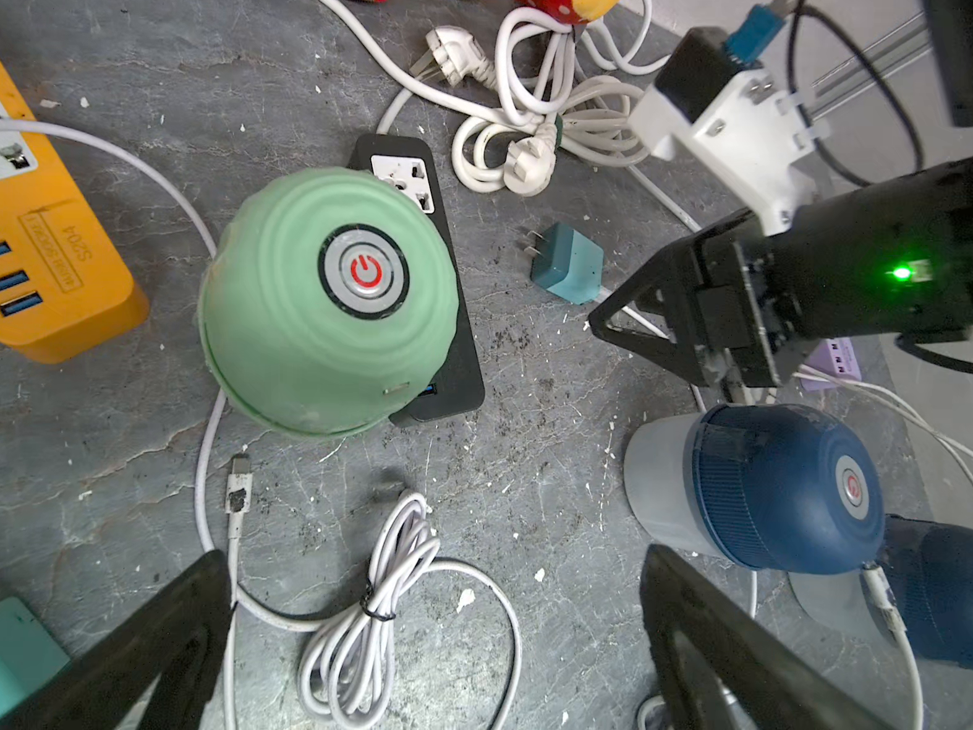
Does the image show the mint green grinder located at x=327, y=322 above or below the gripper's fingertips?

Above.

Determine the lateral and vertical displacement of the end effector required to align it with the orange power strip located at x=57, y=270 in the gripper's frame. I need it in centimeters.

Left: 15.2 cm, up: 3.7 cm.

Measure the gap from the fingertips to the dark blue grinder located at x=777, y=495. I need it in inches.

8.3 in.

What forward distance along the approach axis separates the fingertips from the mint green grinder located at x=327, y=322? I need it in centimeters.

4.8 cm.

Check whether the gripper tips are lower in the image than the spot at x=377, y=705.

No.

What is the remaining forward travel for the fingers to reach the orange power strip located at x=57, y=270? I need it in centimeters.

9.8 cm.

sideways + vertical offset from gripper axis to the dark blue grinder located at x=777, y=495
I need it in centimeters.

Right: 17.4 cm, down: 7.3 cm.

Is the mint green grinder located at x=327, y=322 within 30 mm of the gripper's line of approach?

No.

